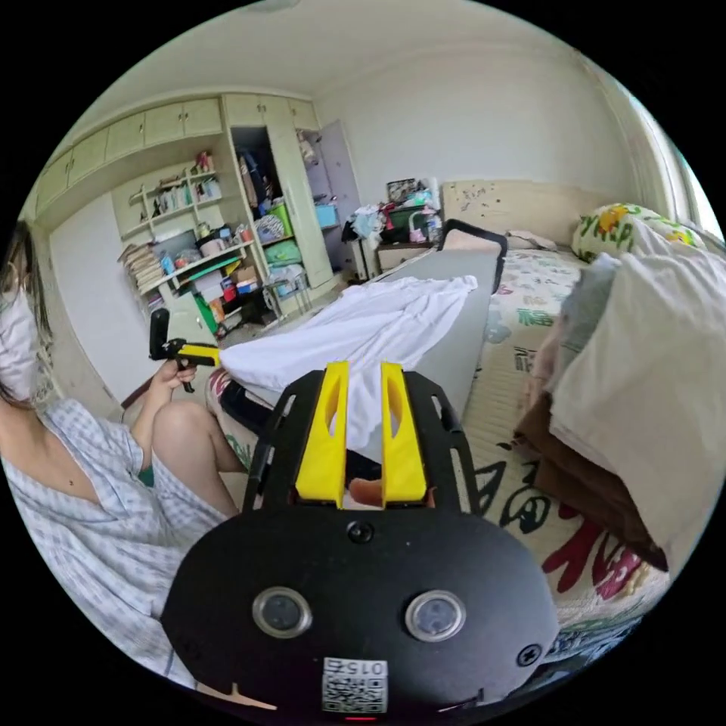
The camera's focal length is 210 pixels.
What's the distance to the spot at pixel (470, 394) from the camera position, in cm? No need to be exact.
~28 cm

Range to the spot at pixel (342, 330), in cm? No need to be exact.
~50 cm

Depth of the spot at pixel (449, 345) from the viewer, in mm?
~387 mm

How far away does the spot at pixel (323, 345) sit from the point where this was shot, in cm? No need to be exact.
~46 cm

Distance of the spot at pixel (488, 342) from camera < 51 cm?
yes

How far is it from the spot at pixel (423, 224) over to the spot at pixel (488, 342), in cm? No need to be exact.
~199 cm

